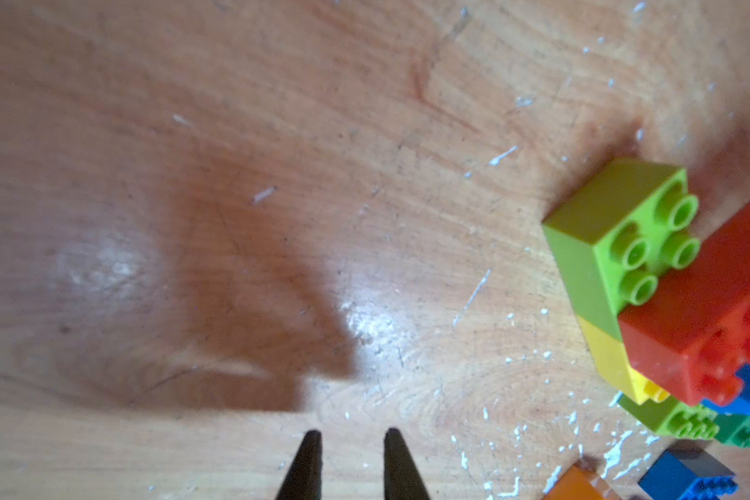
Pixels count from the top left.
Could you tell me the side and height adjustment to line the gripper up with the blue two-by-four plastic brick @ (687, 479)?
right by 218 mm and down by 121 mm
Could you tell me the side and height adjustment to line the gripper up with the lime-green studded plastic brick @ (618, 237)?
right by 76 mm and up by 54 mm
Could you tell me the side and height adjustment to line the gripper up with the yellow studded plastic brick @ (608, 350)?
right by 103 mm and up by 2 mm
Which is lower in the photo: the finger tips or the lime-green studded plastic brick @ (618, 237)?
the finger tips
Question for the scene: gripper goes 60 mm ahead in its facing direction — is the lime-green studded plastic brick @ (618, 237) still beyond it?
no
